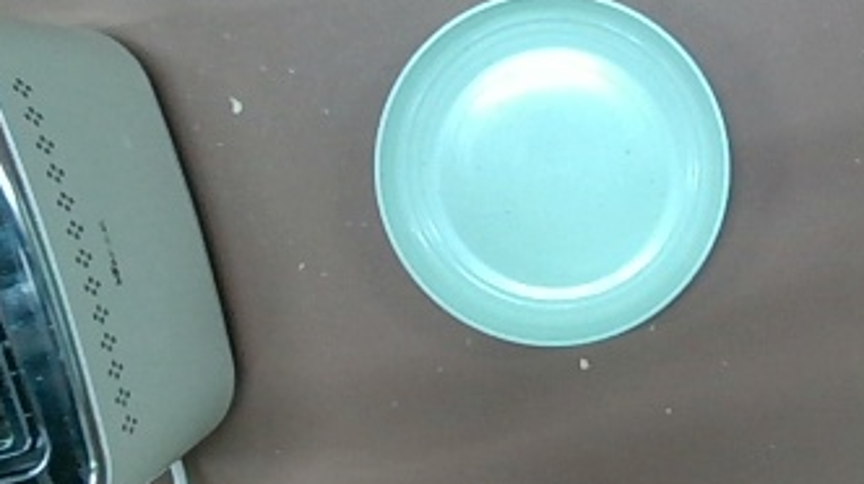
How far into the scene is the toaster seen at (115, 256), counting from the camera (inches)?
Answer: 18.9in
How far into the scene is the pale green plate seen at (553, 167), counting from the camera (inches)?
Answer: 22.9in
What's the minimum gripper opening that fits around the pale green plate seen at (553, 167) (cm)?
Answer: 20.1cm
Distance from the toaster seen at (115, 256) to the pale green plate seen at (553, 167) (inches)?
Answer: 9.3in
